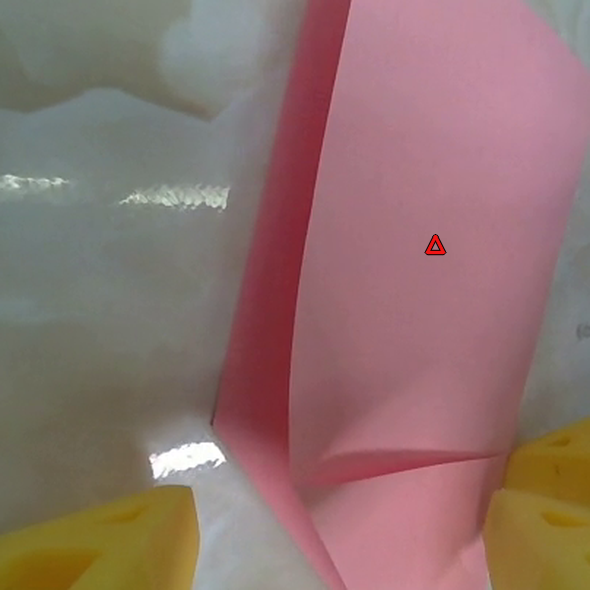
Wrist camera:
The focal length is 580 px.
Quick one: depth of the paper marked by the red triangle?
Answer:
0.127 m
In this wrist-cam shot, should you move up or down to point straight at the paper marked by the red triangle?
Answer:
Up
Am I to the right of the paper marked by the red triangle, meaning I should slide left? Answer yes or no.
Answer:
No
